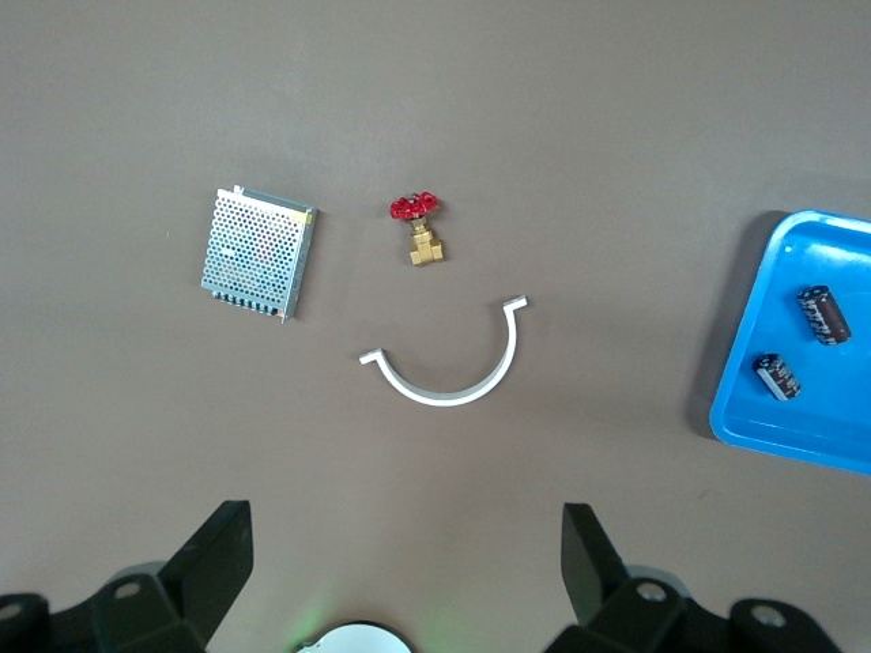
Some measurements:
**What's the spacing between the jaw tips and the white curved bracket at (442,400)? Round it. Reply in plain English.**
Distance from the fingertips to the white curved bracket at (442,400): 0.44 metres.

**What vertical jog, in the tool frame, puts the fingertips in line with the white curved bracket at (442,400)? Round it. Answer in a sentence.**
Shift 0.05 metres down.

